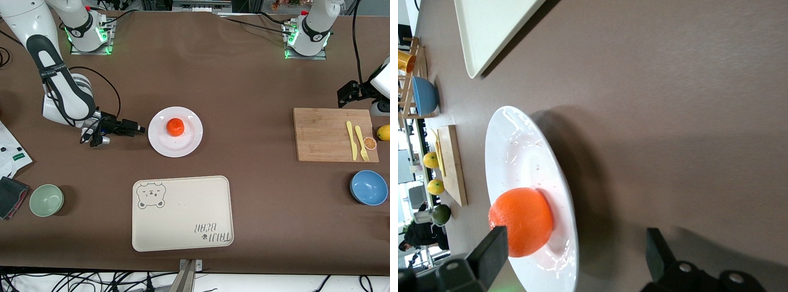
1. what is distance between the surface at <657, 35> and the surface at <666, 10>
I need it in mm. No need to be exact.
13 mm
2. What distance is the surface at <422, 37> from the camera at (mm)? No need to be exact.
872 mm
3. Report the depth value at the surface at <657, 35>. I need it in mm. No need to be exact.
141 mm
4. What's the distance from my viewpoint to the surface at <750, 52> (mm)? No need to be exact.
107 mm
